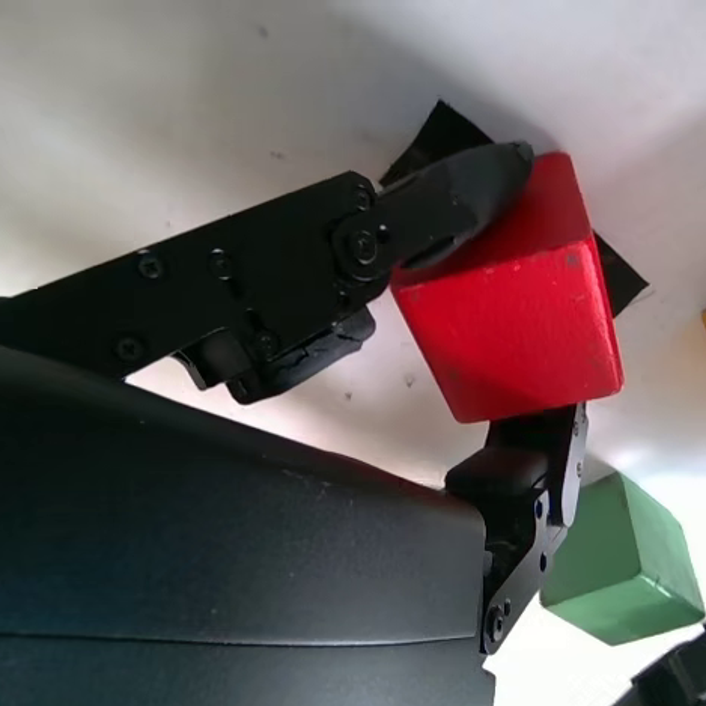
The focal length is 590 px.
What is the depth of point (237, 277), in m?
0.081
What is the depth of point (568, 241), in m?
0.114
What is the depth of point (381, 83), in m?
0.137
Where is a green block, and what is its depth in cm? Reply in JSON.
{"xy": [622, 583], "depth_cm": 22.3}
